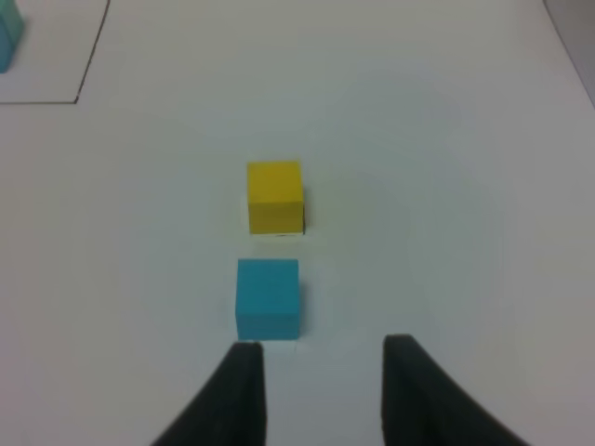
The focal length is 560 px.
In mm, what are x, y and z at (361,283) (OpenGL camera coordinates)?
(45, -44, -409)

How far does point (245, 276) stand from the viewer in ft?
1.206

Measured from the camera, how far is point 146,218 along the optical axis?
1.428 ft

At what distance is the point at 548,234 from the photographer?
0.443 m

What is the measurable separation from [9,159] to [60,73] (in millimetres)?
109

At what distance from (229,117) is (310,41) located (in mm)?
137

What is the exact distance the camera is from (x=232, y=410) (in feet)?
0.290

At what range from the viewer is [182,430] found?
83mm

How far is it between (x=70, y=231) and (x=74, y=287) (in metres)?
0.050

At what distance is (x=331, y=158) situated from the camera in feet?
1.583

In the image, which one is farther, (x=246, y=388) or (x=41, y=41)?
(x=41, y=41)

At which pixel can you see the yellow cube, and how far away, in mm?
(276, 195), 408 mm

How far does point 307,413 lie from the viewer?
351 mm

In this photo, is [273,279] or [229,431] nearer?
[229,431]

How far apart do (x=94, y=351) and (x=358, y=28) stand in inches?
16.28

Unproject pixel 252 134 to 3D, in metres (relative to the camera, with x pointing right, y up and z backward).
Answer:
(-0.041, 0.078, -0.495)

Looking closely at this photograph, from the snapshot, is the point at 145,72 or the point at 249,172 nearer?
the point at 249,172

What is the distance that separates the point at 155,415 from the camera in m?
0.346
